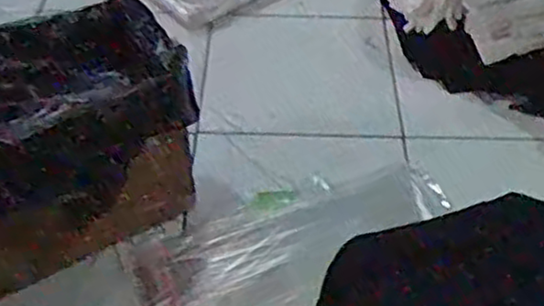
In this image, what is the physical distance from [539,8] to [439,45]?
0.533ft

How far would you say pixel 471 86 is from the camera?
3.524 ft

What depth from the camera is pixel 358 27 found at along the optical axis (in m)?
1.213

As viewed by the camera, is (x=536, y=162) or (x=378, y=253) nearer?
(x=378, y=253)

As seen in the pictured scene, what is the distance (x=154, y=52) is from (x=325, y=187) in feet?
1.025

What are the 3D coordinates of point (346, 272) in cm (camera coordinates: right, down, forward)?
(5.6, 9.0, 54.6)

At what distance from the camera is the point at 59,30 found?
853mm

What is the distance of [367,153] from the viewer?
1.015m

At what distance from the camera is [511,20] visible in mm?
988

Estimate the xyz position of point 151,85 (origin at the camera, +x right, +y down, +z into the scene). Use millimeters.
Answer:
(-131, -73, 793)

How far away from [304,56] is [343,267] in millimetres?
688

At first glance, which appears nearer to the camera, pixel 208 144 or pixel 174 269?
pixel 174 269

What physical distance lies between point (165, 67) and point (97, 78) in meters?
0.087

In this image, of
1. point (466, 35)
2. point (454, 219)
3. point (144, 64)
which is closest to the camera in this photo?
point (454, 219)

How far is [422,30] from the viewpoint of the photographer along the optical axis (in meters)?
1.086

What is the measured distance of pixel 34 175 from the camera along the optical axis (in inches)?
32.37

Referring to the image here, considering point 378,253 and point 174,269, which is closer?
point 378,253

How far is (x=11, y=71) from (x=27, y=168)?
0.354 ft

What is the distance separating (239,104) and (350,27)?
257mm

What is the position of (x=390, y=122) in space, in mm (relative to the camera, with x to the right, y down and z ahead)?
(173, -45, 1052)

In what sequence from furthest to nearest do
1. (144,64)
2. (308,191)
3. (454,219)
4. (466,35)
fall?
1. (466,35)
2. (308,191)
3. (144,64)
4. (454,219)

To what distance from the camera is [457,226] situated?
532 millimetres

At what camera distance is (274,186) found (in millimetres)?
953
